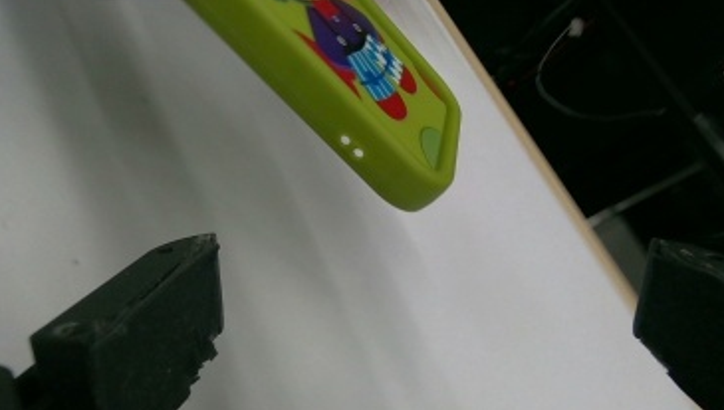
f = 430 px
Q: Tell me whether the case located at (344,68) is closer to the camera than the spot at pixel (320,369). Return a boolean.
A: true
